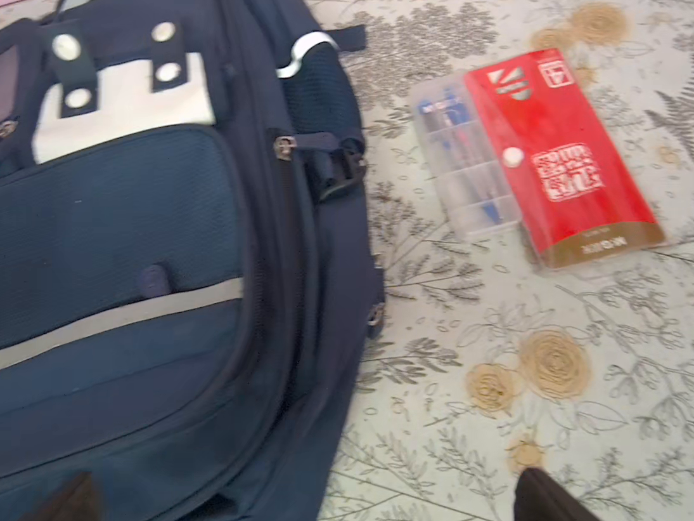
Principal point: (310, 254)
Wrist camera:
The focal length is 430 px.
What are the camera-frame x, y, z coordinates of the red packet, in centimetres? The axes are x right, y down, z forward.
(18.4, -2.1, 28.0)
